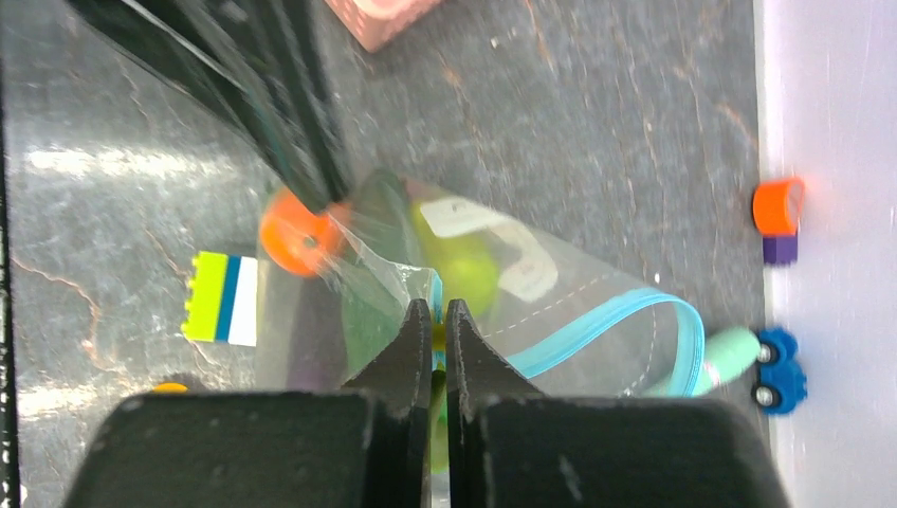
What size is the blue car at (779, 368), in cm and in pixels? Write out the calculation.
Real size ≈ 9.4 cm
Opposite edges: (779, 327), (779, 414)
Apparent size = 414 - 327 = 87 px
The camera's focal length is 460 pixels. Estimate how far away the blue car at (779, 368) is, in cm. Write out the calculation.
Distance from the camera = focal length · real size / apparent size = 460 · 9.4 / 87 = 49.7 cm
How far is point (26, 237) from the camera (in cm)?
32.3
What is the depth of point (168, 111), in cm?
34.9
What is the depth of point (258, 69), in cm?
9.3
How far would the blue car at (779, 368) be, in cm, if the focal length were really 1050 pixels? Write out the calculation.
Distance from the camera = focal length · real size / apparent size = 1050 · 9.4 / 87 = 113.4 cm
